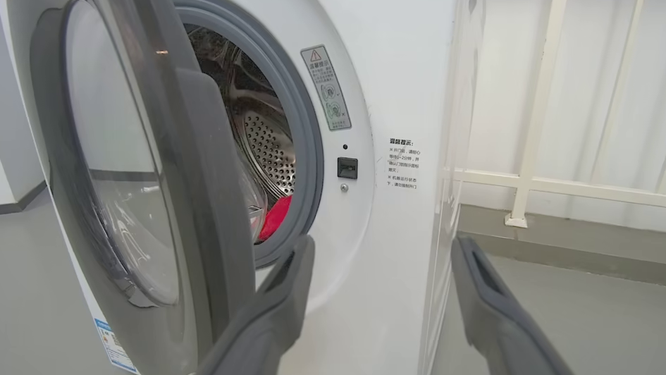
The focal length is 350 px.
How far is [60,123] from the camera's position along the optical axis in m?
0.47

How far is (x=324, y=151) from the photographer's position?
37.7 centimetres

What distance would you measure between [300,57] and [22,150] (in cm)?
181.5

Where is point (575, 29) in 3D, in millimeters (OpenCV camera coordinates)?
(629, -412, 827)

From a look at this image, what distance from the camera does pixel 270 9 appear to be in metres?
0.35

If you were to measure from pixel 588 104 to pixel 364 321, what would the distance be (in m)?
0.90

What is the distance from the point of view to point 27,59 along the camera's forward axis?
0.44m

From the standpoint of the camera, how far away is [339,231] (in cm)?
39.9

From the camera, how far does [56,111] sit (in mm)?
463

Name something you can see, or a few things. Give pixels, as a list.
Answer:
- drum [270,149]

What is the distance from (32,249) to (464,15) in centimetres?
149.7

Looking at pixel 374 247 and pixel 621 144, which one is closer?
pixel 374 247

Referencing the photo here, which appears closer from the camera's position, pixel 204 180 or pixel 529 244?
pixel 204 180

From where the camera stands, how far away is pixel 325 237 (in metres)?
0.41

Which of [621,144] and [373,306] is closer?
[373,306]

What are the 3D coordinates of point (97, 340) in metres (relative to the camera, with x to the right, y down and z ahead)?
(-0.520, 0.340, 0.804)

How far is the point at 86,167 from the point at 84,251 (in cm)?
11.7

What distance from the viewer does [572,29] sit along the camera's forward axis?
0.83 meters
